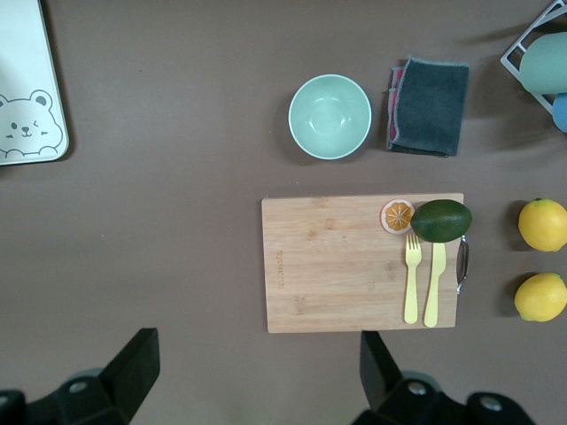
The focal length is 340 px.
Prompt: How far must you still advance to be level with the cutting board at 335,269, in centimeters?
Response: The approach depth from the fingertips to the cutting board at 335,269 is about 41.0 centimeters.

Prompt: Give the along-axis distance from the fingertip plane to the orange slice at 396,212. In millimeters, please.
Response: The fingertips would draw level with the orange slice at 396,212 after a forward move of 395 millimeters.

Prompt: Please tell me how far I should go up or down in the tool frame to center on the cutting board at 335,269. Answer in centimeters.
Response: The gripper's vertical error to the cutting board at 335,269, expressed in its own frame, is 8.3 centimeters down.

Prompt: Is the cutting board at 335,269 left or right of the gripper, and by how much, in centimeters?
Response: The lateral shift required before the jaws line up with the cutting board at 335,269 is 9.9 centimeters right.

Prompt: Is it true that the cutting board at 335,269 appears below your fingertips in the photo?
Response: No.

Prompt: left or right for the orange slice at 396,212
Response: To bring the tool in line with the orange slice at 396,212, nudge it right.

